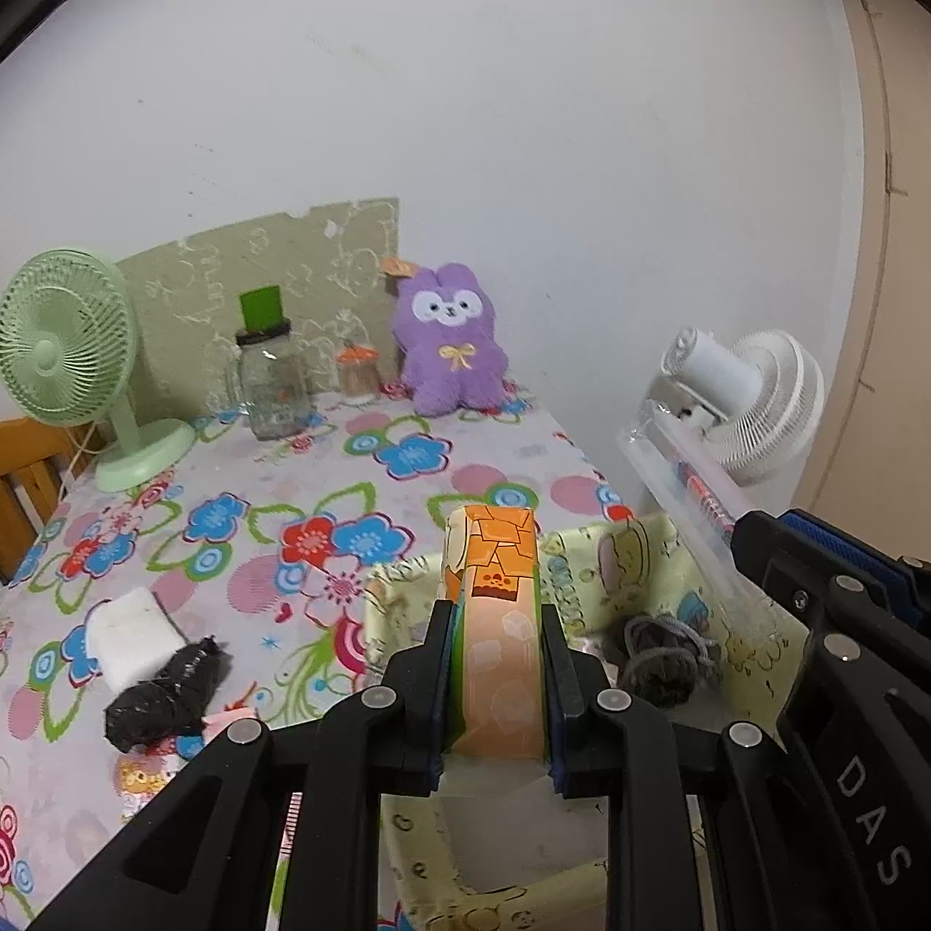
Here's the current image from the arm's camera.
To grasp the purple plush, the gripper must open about twelve centimetres.
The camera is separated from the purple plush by fifty-three centimetres.
